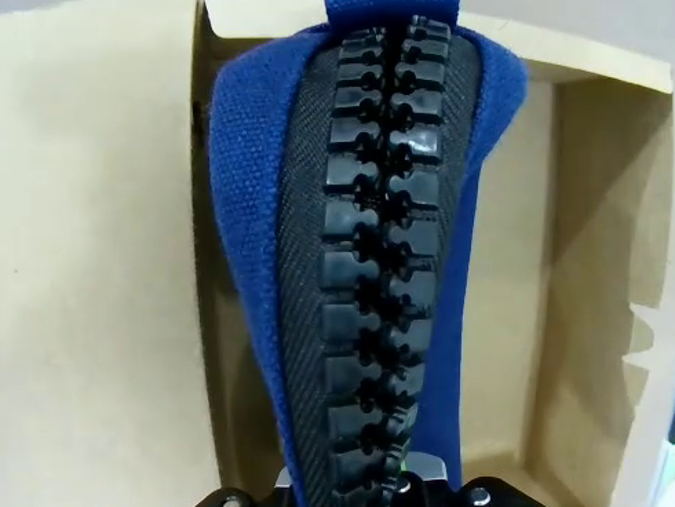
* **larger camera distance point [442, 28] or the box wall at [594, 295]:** box wall at [594, 295]
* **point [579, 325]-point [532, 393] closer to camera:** point [579, 325]
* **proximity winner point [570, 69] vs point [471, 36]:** point [471, 36]
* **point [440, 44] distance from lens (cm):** 8
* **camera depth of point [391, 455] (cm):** 8
